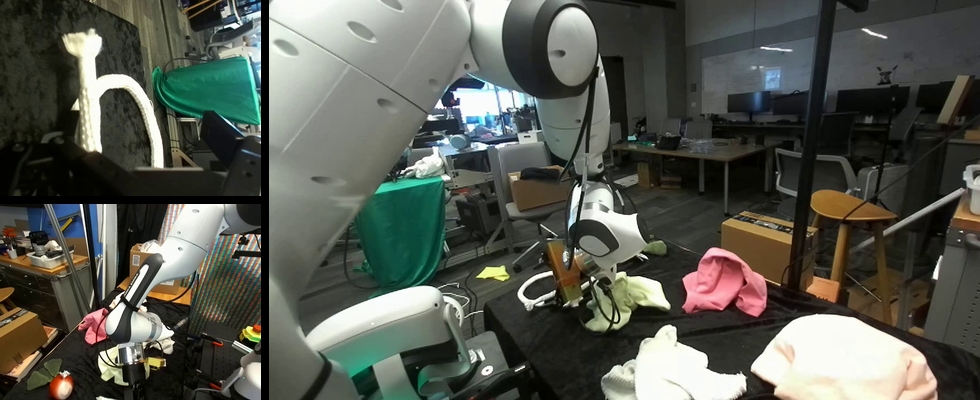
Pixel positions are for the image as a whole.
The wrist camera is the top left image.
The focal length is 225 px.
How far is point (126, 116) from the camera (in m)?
0.230
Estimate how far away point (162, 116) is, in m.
2.223
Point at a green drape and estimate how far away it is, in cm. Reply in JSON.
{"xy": [209, 88], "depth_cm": 169.1}
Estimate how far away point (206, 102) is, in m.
1.735
